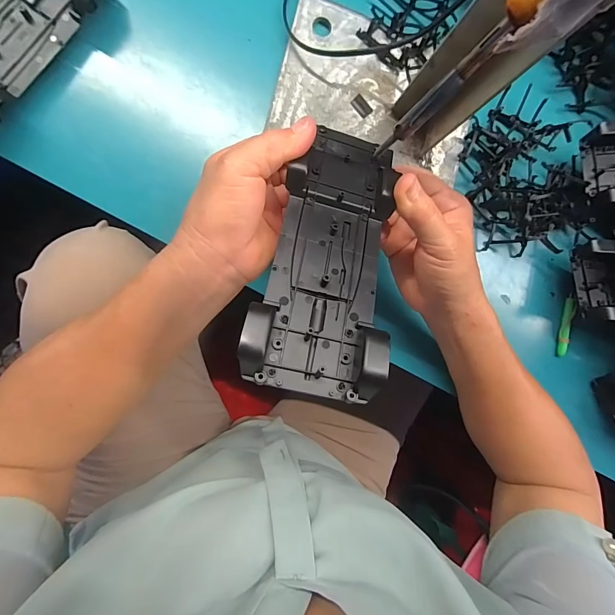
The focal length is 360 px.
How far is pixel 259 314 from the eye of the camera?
0.622 ft

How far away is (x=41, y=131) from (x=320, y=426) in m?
0.469

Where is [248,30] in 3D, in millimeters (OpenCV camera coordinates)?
(-55, -261, 335)

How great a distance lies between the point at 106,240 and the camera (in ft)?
0.970

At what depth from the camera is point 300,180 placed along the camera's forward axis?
0.804ft

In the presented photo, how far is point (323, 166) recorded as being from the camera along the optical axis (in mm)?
254

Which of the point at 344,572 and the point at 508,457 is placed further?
the point at 508,457

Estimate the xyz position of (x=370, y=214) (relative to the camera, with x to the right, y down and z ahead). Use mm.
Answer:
(44, -66, 251)

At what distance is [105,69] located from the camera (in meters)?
0.312

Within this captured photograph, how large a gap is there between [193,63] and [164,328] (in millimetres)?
254

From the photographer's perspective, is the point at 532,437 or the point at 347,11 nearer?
the point at 532,437

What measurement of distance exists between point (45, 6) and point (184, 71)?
11.3cm

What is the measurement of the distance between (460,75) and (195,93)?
235 millimetres

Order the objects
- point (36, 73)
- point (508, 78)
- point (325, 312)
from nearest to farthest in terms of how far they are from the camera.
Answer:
point (325, 312) → point (508, 78) → point (36, 73)

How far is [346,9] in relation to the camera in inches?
13.46

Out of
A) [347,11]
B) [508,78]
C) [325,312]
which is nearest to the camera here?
[325,312]

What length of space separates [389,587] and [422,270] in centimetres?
21.3

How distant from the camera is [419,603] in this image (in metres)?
0.216

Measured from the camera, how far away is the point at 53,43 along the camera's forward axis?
291mm

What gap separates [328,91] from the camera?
34.0 cm

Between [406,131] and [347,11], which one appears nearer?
[406,131]

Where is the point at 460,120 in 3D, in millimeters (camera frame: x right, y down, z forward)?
(125, -152, 290)

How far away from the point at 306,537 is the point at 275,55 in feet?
1.338
